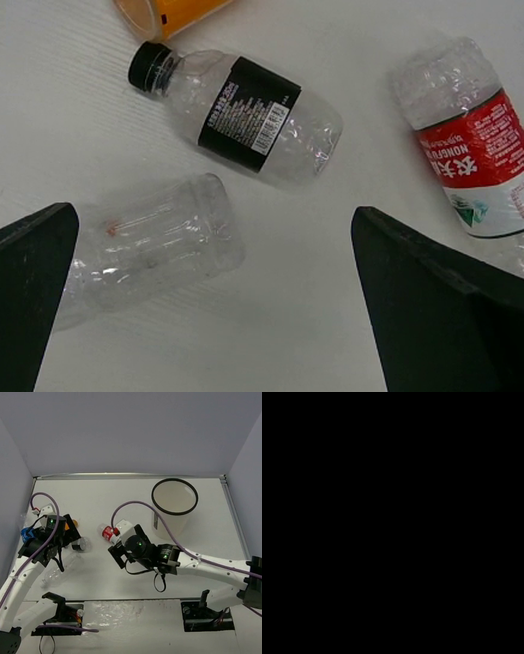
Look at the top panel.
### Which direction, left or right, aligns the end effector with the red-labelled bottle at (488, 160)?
Right, judging by the image.

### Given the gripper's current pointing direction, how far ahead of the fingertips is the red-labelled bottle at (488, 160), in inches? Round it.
4 inches in the pointing direction.

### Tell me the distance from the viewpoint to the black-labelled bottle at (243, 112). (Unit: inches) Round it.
The camera is 11 inches from the black-labelled bottle at (243, 112).

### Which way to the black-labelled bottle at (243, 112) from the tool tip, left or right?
Looks like right.

